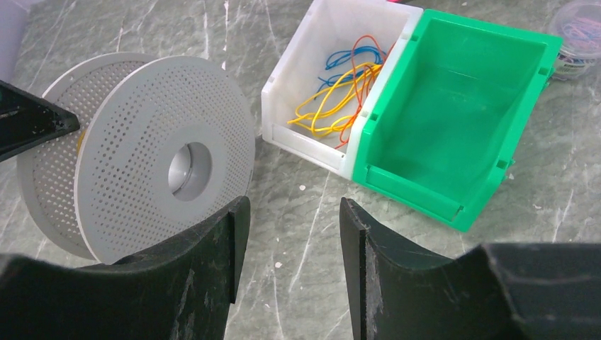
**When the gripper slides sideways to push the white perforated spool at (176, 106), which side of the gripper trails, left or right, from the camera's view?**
right

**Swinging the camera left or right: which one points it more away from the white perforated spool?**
right

